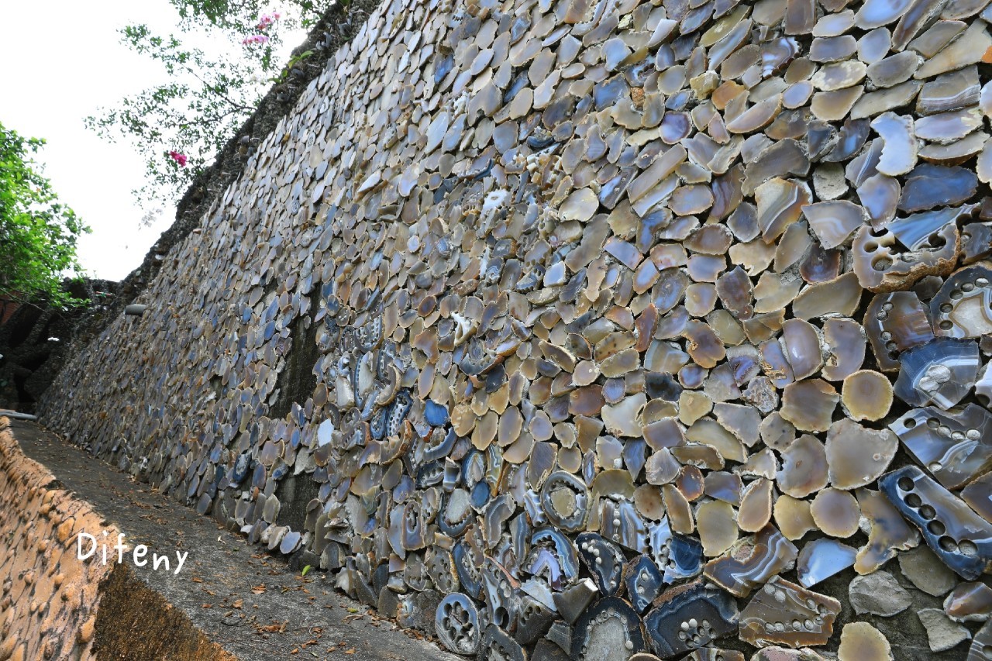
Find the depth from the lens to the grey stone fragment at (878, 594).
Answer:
Depth: 94 cm.
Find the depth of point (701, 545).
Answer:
Depth: 111 cm.
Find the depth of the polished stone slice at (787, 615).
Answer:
Depth: 100 cm.
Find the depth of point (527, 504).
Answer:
Depth: 136 cm.
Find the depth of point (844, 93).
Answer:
Depth: 110 cm.
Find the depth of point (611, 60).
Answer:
Depth: 148 cm.
